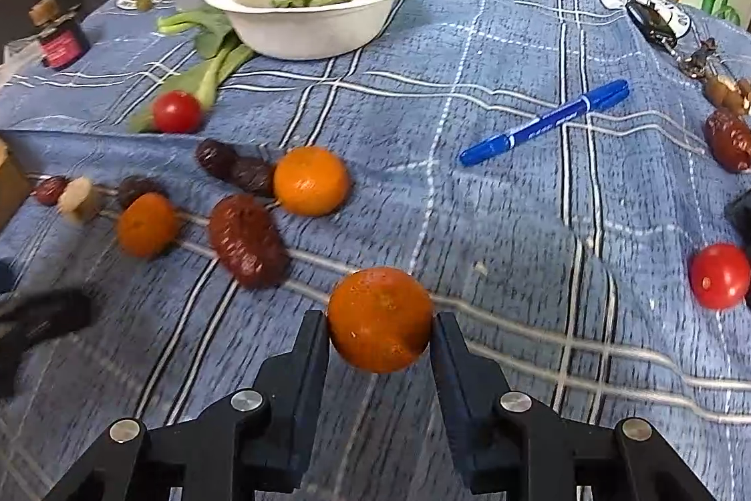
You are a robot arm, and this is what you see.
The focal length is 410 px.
1. Suppose a calibration error shifted a marker from the orange tangerine near 380,320 to the pale ball. In which direction is the shift, left or right?
A: left
B: right
A
2. Is the pale ball neither right of the centre nor in the exact middle of the photo?
A: no
B: yes
B
3. If someone named the wrong side of the small tomato near 719,276 for the orange tangerine near 380,320 from the camera's view, which side would a correction say: right or left?
A: right
B: left
B
